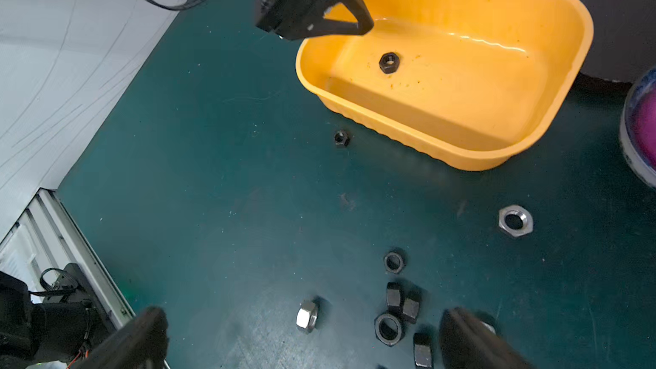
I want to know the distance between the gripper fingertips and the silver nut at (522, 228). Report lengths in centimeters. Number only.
24.7
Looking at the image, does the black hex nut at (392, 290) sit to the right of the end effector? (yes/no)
Yes
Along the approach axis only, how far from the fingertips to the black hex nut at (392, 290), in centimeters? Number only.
12.2
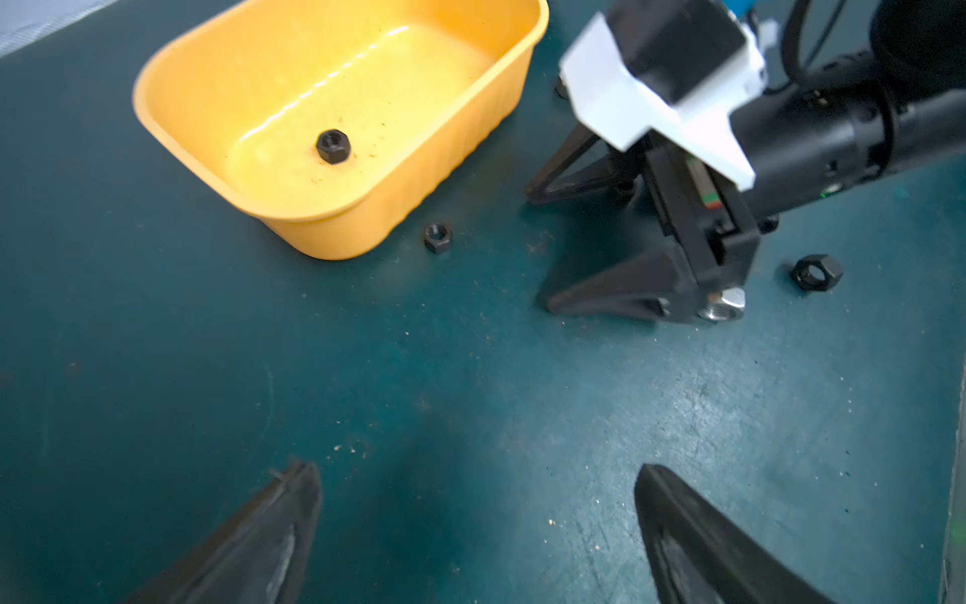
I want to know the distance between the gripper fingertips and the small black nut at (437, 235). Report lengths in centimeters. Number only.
16.0
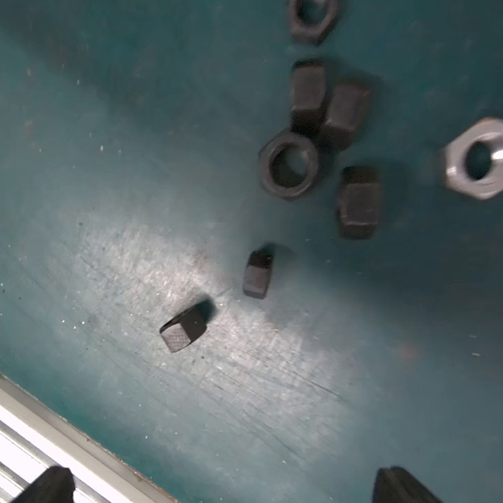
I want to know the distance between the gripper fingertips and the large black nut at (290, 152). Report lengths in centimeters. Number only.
12.5
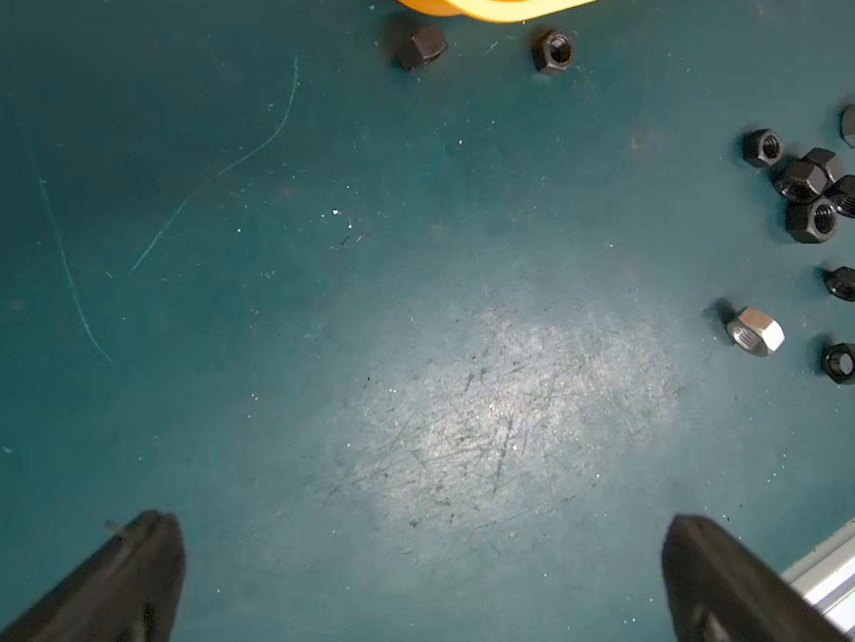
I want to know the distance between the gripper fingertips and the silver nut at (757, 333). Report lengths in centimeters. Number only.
25.2
